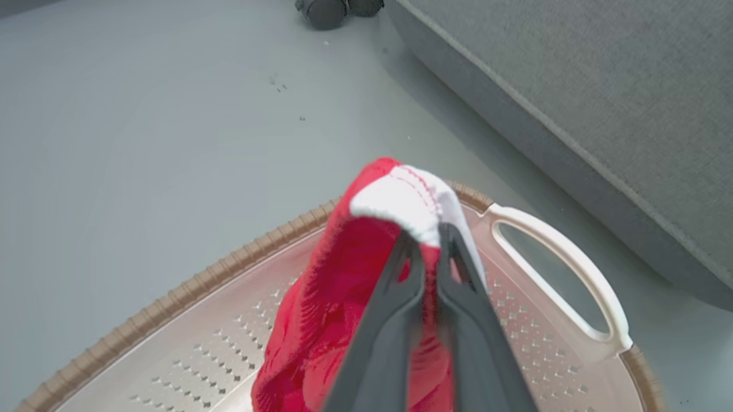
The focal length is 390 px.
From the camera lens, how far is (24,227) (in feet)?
1.178

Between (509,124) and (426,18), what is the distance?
0.440ft

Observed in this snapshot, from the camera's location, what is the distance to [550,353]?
24.5 cm

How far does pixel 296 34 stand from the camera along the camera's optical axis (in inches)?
20.20

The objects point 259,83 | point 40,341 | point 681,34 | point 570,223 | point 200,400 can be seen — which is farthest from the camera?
point 259,83

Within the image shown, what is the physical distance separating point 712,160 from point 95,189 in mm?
511

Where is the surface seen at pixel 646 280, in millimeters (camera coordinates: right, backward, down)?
(310, -384, 82)

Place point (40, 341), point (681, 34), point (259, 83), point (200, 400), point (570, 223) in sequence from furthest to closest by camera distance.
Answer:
point (259, 83) > point (570, 223) > point (40, 341) > point (200, 400) > point (681, 34)

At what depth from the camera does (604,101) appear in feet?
0.906

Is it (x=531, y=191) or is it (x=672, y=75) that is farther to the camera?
(x=531, y=191)

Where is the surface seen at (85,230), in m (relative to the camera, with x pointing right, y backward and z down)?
(-0.244, -0.362, 0.022)

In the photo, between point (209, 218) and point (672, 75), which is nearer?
point (672, 75)

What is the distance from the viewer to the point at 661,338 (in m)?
0.353

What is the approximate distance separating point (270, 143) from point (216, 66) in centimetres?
12.8

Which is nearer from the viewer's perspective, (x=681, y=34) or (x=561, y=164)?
(x=681, y=34)

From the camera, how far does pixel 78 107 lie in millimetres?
424

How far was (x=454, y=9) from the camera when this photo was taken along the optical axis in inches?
13.63

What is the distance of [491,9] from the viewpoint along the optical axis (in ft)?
1.034

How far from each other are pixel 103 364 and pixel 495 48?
347 millimetres

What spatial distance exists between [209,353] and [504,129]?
0.335m

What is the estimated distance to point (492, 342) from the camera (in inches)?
2.55

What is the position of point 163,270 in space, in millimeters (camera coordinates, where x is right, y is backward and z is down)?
(-173, -351, 56)

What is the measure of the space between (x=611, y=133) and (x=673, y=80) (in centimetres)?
6.1
